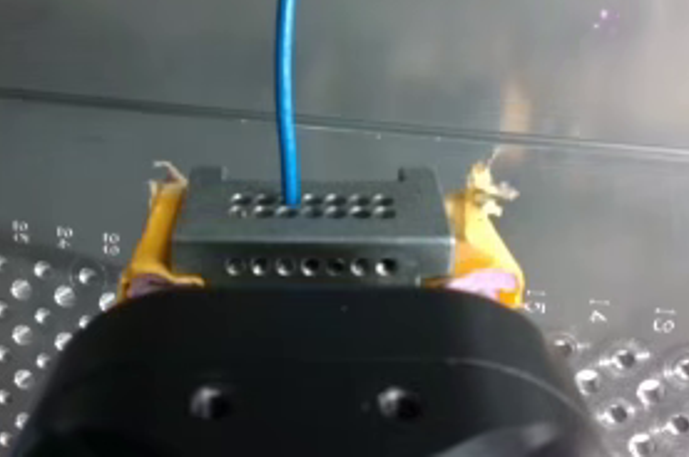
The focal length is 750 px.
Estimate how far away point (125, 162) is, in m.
0.28
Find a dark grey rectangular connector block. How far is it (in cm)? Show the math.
Position in the image: (364, 234)
Edge pixels: (177, 226), (448, 226)
Size in the image = 448 − 177 = 271 px
Actual size ≈ 4.1 cm
Depth = focal length × actual size ÷ size in the image = 750 × 4.1 ÷ 271 = 11.3 cm
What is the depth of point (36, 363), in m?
0.31
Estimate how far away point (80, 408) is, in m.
0.07
